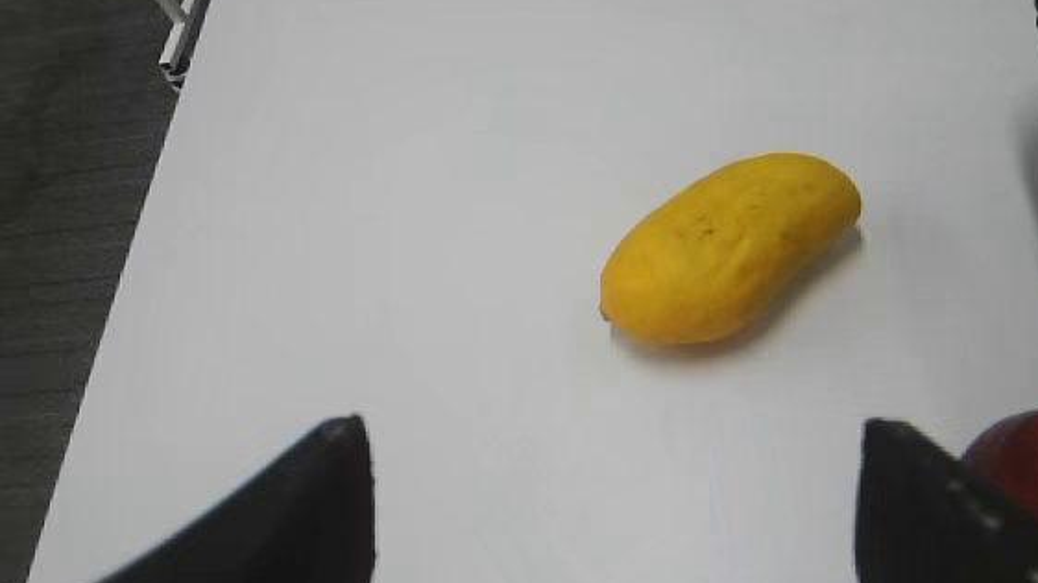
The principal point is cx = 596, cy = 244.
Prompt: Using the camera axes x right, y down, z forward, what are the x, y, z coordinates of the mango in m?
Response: (0.048, 0.005, 0.366)

